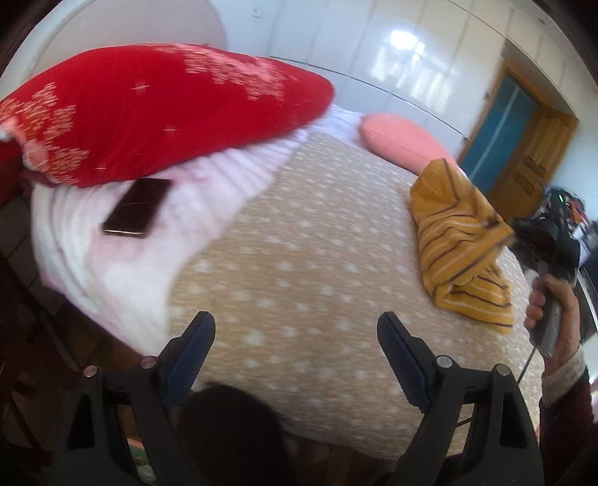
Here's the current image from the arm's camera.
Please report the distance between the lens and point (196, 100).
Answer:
29.1 cm
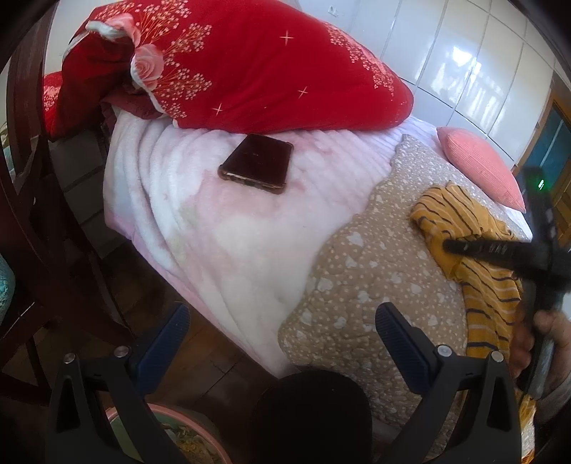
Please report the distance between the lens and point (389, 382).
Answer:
17.3 cm
